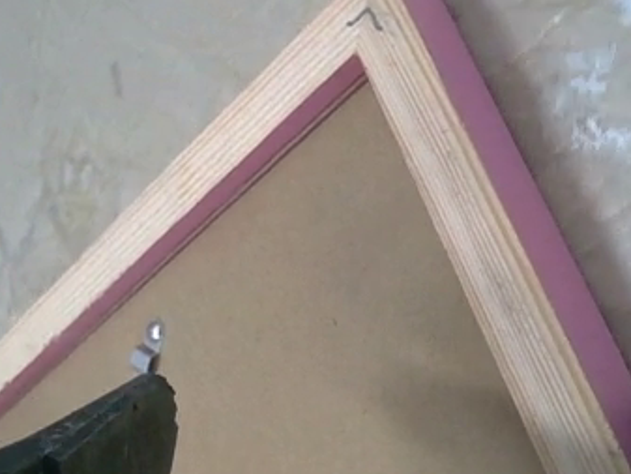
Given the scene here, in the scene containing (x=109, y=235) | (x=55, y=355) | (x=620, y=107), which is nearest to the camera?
(x=620, y=107)

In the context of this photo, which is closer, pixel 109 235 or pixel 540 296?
pixel 540 296

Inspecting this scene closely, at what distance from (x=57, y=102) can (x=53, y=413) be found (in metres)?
0.108

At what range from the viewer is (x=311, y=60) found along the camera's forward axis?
0.602 ft

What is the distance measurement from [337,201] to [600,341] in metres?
0.071

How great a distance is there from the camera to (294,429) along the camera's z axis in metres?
0.200

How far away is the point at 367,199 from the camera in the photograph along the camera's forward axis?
7.34 inches

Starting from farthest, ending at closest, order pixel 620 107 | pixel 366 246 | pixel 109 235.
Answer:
pixel 109 235, pixel 366 246, pixel 620 107

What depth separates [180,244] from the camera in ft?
0.745

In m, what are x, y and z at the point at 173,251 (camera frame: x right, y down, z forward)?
(-0.038, 0.005, 0.230)

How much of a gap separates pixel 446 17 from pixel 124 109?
0.130 meters

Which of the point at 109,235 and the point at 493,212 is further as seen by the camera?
the point at 109,235

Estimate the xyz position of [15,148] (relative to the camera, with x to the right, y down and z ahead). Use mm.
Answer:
(-109, -32, 320)

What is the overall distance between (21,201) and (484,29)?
0.656 ft

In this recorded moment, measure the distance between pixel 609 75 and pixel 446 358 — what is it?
0.218ft

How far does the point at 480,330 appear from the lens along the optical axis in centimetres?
16.5

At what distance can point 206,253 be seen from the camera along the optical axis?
224 mm

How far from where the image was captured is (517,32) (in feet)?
0.574

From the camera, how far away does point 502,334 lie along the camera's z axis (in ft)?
0.490

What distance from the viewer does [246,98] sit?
19.8 centimetres

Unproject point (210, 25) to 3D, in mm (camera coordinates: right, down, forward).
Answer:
(-29, -61, 247)

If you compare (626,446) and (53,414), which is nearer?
(626,446)

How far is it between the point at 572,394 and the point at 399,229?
0.057 m
